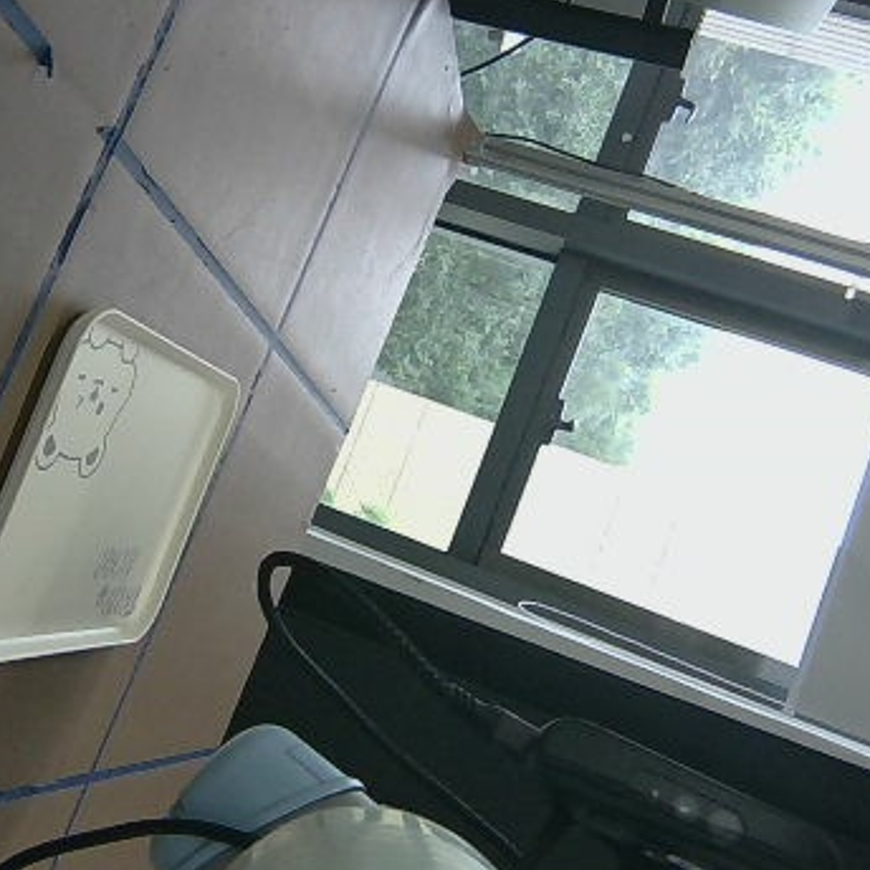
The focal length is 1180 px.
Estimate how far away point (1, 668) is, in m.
0.741
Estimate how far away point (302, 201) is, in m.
0.966
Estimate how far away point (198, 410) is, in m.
0.910
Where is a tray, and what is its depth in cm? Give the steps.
Location: (130, 426)
Edges: (37, 655), (166, 339)
Size in the image = sqrt((166 - 37)**2 + (655 - 339)**2) = 341 px
Real size ~ 22.5 cm
Distance = focal length * real size / size in the image = 1180 * 22.5 / 341 = 77.9 cm
